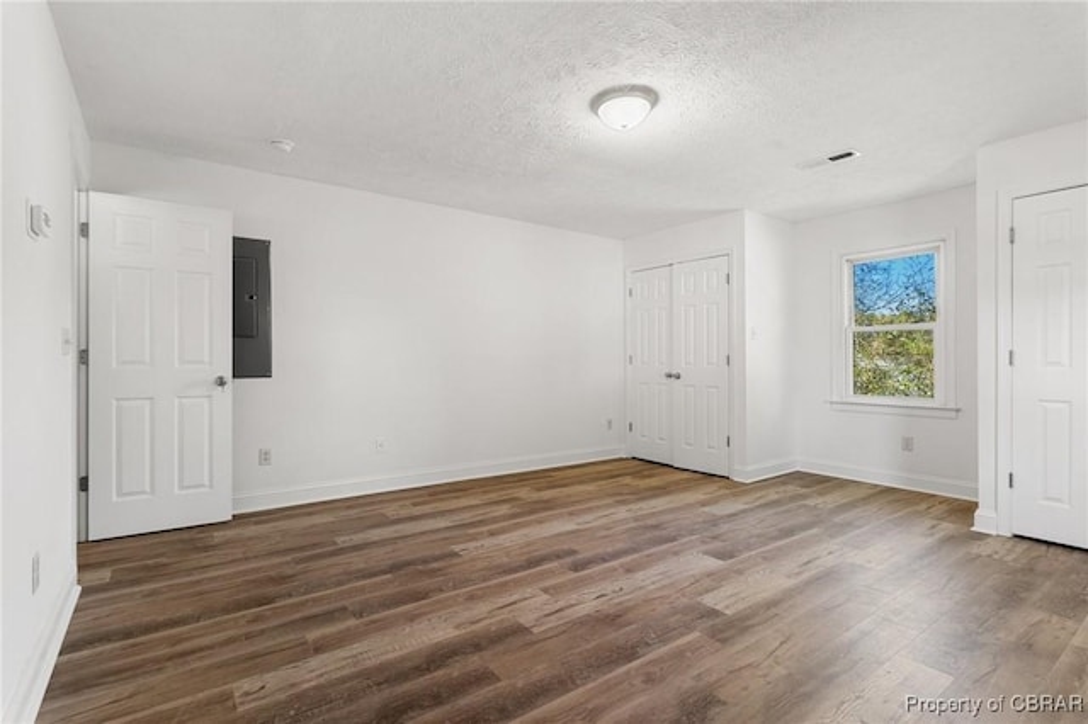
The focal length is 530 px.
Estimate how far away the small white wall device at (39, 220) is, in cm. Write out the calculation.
Edge pixels: (39, 204), (39, 238)
Real size ≈ 12.1 cm
Size in the image = 238 − 204 = 34 px
Depth = focal length × real size ÷ size in the image = 530 × 12.1 ÷ 34 = 188.6 cm
